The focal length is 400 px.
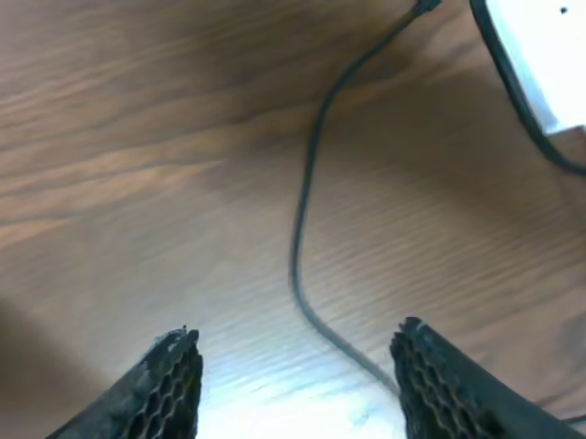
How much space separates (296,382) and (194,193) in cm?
13.5

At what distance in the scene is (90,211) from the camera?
9.66 inches

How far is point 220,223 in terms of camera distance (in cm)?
25.1

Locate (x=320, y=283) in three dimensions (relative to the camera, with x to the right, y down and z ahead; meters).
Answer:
(0.017, 0.041, 0.253)

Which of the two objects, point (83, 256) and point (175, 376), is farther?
point (83, 256)

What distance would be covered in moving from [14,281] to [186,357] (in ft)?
0.666

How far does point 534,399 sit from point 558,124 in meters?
0.176

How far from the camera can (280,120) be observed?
0.847 feet

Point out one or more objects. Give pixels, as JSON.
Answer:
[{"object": "charger cable", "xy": [304, 199]}]

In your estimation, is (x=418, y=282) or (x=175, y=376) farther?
(x=418, y=282)

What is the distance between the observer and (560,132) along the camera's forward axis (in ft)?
0.890

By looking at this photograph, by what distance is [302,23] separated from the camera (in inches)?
10.42

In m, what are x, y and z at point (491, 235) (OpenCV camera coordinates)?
(0.131, 0.011, 0.264)

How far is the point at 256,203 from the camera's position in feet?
0.832

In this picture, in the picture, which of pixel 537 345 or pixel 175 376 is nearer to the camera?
pixel 175 376

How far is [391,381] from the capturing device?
0.251 meters

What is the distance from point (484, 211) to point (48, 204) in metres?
0.281

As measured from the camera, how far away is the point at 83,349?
0.783ft
